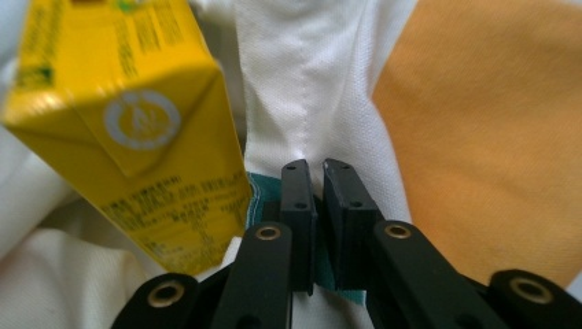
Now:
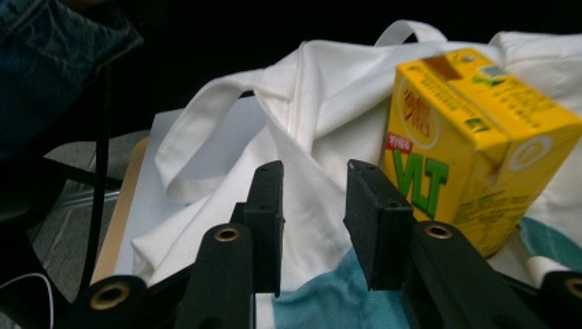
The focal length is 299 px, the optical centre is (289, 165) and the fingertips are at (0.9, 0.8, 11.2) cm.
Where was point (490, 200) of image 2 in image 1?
[165, 193]
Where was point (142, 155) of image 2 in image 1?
out of view
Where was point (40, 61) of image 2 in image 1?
out of view
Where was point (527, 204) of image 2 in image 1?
[235, 190]
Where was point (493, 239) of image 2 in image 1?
[222, 235]
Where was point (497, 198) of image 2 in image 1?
[174, 187]
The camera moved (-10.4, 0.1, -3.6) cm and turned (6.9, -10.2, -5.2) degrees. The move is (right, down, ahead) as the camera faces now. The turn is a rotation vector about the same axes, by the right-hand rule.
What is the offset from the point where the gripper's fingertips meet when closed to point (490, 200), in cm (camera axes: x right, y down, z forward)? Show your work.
Match in image 1: (165, 193)
Lens distortion: small
With the camera's turn undone = (165, 193) rotated by (-6.9, 10.2, 5.2) degrees = (219, 219)
Shift in x = 219 - 490 = -271 px
Pixels from centre = 219 - 289 = -70 px
Depth = (focal length × move right - pixels from centre × move ahead) / shift = (299 × (-10.4) - (-70) × (-3.6)) / (-271) = (-3109.6 - 252) / (-271) = -3361.6 / (-271) = 12.4 cm
Right of the camera = (x - centre x) × depth / focal length = (490 - 289) × 12.4 / 299 = 8.3 cm
Down from the camera = (y - centre y) × depth / focal length = (200 - 165) × 12.4 / 299 = 1.5 cm
Offset = (right, down, depth) - fingertips = (8.3, 1.5, 12.4) - (0.9, 0.8, 11.2) = (7.4, 0.7, 1.2) cm
Would the fingertips close on that exact spot? no
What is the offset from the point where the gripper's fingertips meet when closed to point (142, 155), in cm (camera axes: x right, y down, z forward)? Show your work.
Match in image 1: out of view, so can't triangulate
Estimated depth ≈ 31.0 cm
Right of the camera ≈ -15.4 cm
Down from the camera ≈ -1.0 cm
Offset = (right, down, depth) - fingertips = (-15.4, -1.0, 31.0) - (0.9, 0.8, 11.2) = (-16.3, -1.8, 19.8) cm
Would the fingertips close on that exact spot? no
